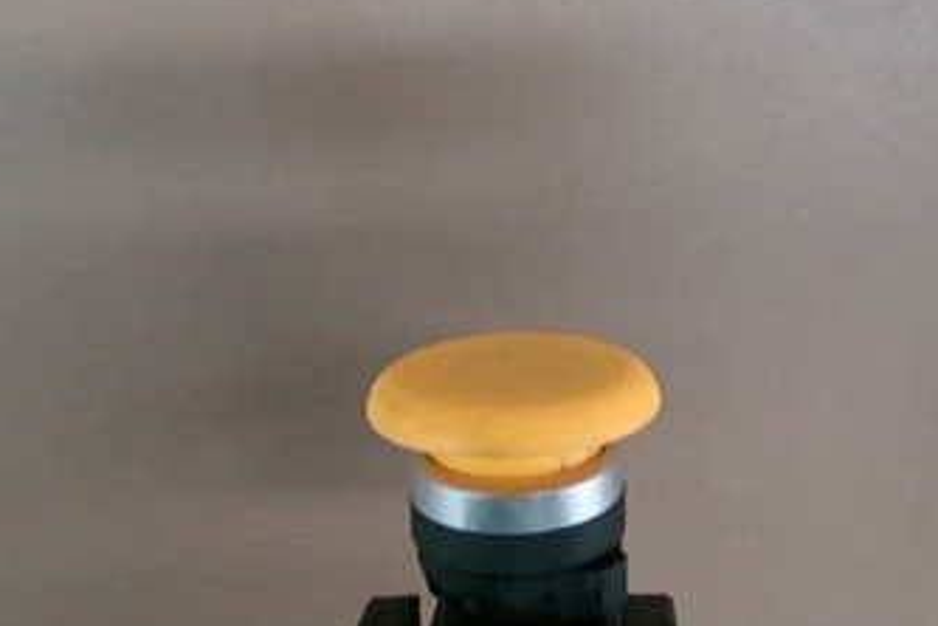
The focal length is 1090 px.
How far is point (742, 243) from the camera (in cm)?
32.9
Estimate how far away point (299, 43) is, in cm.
31.9
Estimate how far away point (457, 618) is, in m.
0.144
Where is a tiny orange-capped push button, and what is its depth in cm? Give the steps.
Position in the image: (505, 410)
Opposite edges: (367, 413), (654, 413)
Apparent size = 654 - 367 = 287 px
True size ~ 3.7 cm
Distance from the camera = focal length * true size / apparent size = 1090 * 3.7 / 287 = 14.1 cm
